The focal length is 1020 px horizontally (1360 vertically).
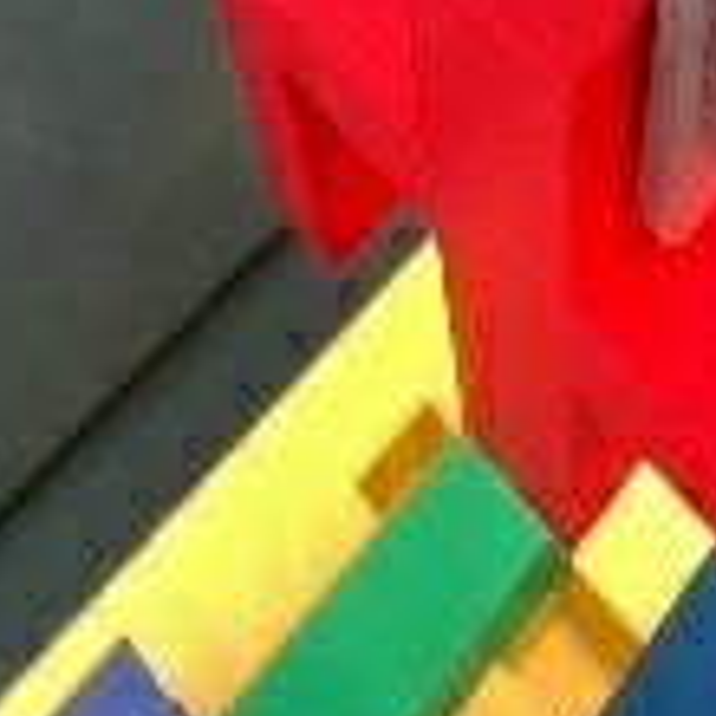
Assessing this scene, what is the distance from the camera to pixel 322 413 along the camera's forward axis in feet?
1.124

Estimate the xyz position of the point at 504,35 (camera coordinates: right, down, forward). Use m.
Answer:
(0.018, -0.030, 0.126)

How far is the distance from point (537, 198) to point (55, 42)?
29.7cm

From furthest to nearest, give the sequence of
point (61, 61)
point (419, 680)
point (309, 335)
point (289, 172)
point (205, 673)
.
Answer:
1. point (309, 335)
2. point (61, 61)
3. point (205, 673)
4. point (419, 680)
5. point (289, 172)

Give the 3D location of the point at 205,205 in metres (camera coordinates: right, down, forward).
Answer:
(-0.060, -0.046, 0.422)

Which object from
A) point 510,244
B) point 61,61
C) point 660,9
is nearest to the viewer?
point 660,9

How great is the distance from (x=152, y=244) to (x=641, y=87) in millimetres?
307

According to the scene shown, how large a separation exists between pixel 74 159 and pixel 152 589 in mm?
139

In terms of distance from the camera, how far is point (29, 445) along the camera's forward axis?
40.3 centimetres

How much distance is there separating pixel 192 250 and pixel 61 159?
5.5 cm

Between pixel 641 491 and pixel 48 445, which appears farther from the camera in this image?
pixel 48 445

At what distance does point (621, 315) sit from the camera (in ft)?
0.483

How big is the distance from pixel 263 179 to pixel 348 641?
0.626ft

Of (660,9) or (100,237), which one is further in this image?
(100,237)

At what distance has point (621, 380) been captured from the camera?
0.484 ft

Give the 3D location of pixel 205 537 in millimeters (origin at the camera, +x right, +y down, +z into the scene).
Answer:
(-46, 41, 330)

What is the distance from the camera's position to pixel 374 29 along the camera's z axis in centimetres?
18.0

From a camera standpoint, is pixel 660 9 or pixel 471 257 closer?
pixel 660 9

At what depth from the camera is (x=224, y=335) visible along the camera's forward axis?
428mm

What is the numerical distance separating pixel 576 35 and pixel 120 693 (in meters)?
0.191

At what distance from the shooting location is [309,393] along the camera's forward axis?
0.346 m

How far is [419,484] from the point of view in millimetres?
297

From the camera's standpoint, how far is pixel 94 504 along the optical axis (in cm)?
40.4
